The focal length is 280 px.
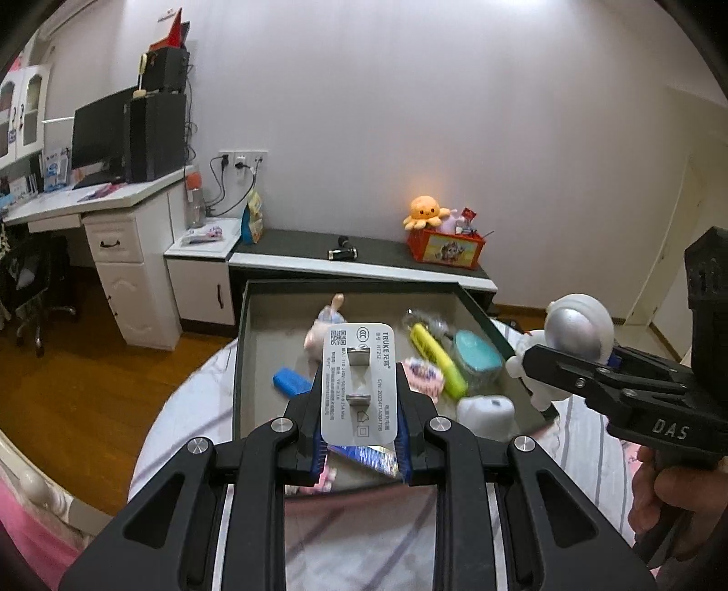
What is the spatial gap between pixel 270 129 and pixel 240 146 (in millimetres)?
162

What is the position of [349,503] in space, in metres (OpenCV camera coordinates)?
(-0.005, 0.137, 0.153)

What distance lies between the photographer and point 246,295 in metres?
0.281

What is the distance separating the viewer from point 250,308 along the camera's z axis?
0.306 metres

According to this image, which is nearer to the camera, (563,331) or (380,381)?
(380,381)

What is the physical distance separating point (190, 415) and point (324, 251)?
102.2cm

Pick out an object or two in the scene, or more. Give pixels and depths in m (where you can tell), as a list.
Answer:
- teal case (477, 361): 0.276 m
- blue block (290, 382): 0.250 m
- yellow highlighter (437, 358): 0.293 m
- dark-walled tray (240, 345): 0.230 m
- flat white charger plug (359, 358): 0.090 m
- small doll (325, 323)

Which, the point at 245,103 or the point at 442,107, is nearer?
the point at 245,103

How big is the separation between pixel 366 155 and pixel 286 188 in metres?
0.398

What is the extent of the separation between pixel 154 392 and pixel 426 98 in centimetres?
172.5

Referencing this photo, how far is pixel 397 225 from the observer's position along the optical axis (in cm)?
136.1

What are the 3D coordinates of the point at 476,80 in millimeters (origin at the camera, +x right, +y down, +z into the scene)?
(565, -1033, 937)

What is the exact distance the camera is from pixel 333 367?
0.091m

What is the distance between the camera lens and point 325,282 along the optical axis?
0.321 m

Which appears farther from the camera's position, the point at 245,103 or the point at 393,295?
the point at 245,103

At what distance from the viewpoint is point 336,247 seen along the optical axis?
122.6cm

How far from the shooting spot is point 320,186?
1224mm

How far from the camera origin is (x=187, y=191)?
103.0 cm
